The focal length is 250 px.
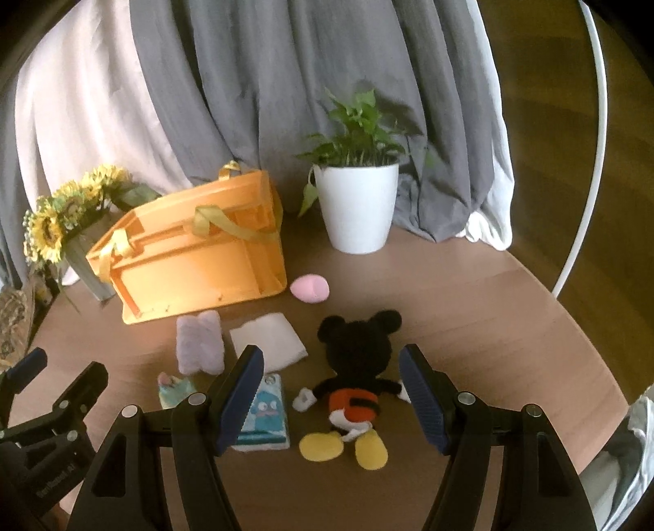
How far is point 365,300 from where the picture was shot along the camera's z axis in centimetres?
34.1

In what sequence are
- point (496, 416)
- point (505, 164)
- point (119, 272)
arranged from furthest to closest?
point (505, 164), point (119, 272), point (496, 416)

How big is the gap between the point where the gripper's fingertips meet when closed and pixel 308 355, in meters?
0.15

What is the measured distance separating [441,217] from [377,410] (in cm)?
37.0

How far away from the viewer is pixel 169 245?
0.26 metres

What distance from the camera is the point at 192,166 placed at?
0.48 meters

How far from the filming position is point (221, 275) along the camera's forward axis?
32.0cm

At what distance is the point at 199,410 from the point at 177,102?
519 millimetres

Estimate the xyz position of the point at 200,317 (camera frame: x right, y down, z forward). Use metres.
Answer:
(-0.152, 0.042, 0.262)

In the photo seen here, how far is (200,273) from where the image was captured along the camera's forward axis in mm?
310

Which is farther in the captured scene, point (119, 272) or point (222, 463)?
point (119, 272)

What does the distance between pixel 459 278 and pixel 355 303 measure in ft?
0.57

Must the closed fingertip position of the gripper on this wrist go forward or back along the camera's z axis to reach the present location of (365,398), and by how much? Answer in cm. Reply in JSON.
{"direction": "forward", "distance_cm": 6.2}

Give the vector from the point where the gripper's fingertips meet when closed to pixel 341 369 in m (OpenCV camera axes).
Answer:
(0.009, 0.045, 0.094)

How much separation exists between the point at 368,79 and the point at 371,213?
248 mm

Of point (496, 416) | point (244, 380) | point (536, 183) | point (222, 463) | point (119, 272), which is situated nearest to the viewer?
point (496, 416)

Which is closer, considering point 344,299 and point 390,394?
point 390,394

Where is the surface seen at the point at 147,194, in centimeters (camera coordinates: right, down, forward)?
(-38.6, -18.4, 40.3)

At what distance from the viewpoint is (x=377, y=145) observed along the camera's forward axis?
33.3 centimetres

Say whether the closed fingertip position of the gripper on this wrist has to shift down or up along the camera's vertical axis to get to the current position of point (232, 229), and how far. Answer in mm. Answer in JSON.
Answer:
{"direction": "up", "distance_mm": 95}

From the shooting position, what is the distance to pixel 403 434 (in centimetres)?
19.3

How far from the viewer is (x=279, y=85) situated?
32.5cm

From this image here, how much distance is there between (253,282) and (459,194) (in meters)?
0.37

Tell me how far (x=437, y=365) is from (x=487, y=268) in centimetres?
23.1

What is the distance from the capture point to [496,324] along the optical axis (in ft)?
0.92

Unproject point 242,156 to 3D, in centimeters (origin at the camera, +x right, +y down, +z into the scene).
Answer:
(-18.3, -26.0, 45.2)

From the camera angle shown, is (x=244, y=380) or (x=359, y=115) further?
(x=359, y=115)
